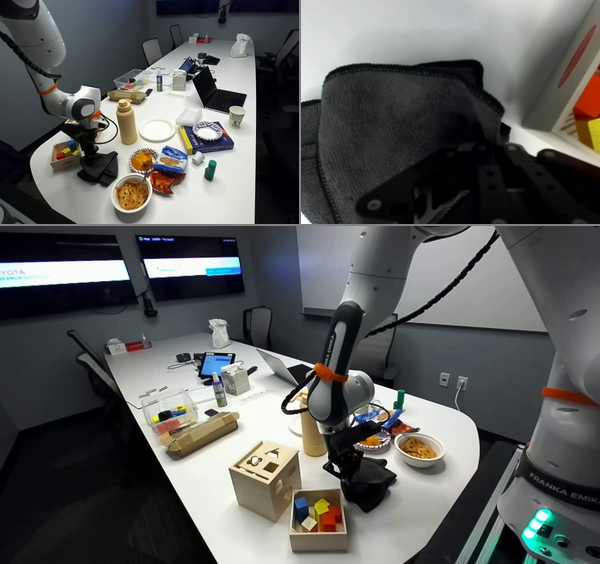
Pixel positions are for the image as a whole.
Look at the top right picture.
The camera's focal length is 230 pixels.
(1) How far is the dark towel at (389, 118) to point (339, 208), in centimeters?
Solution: Roughly 7.5 cm.
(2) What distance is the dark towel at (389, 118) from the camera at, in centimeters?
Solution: Its depth is about 16.0 cm.
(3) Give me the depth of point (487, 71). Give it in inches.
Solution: That's 8.3 in.
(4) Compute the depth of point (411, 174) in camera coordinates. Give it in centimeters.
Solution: Roughly 10.2 cm from the viewpoint.
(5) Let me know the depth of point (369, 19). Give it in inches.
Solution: 8.3 in.
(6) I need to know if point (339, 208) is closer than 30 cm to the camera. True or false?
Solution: true
